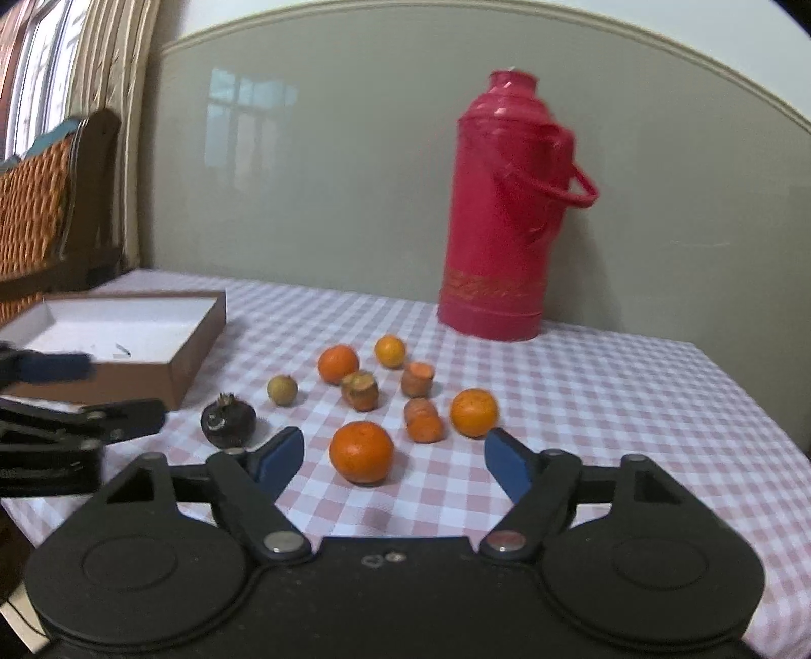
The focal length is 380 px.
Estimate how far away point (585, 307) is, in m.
0.591
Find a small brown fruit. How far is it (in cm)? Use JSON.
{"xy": [359, 388], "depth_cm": 31.2}
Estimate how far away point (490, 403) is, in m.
0.286
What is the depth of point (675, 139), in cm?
44.5
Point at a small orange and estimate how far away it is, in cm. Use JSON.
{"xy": [474, 410], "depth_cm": 28.2}
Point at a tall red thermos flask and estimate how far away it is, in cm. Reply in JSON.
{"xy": [516, 131], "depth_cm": 39.2}
